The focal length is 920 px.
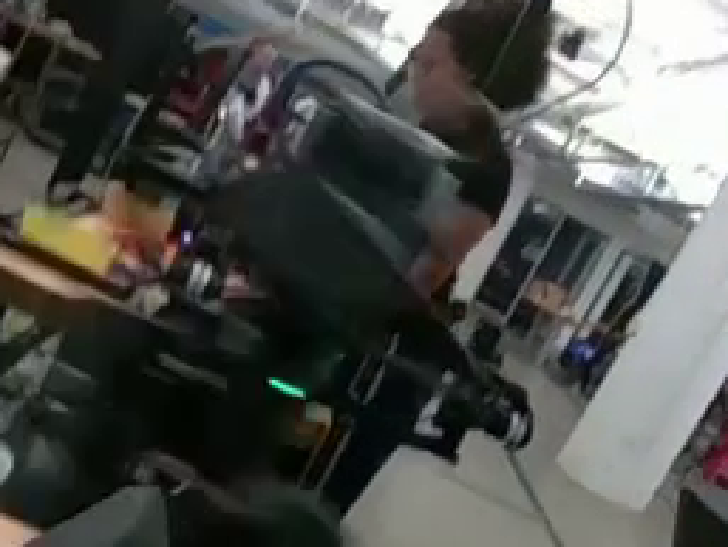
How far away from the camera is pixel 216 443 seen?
0.385 meters

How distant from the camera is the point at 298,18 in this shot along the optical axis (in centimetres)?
523.3

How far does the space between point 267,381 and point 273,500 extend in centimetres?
6.7

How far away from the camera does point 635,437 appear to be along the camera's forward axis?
530.3 centimetres

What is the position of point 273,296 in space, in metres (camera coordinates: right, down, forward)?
(-0.037, 0.010, 0.372)

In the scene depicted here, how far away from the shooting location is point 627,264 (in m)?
5.527

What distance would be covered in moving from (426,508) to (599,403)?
170.8 cm

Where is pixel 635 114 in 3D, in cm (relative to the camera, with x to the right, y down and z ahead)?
(153.4, -88.5, 534.1)

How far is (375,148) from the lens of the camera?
37.8cm

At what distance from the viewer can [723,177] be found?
5.150 meters

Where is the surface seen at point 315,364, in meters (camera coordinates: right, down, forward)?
(-0.022, 0.041, 0.407)

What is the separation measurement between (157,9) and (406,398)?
405.3 cm

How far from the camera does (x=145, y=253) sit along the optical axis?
86.89 inches

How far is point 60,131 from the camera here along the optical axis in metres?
5.659

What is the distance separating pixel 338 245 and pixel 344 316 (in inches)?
1.27

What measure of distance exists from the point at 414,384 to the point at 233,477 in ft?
5.279

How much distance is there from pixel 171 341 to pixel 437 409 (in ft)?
5.292

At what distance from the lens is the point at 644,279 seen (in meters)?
5.522
